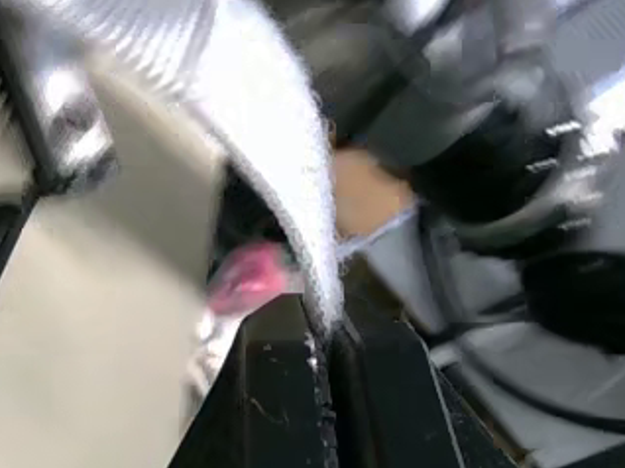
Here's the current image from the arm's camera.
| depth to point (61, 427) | 16.4 cm. |
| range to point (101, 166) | 11.7 cm. |
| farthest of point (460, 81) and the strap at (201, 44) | Point (460, 81). |
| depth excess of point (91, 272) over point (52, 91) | 9.1 cm. |
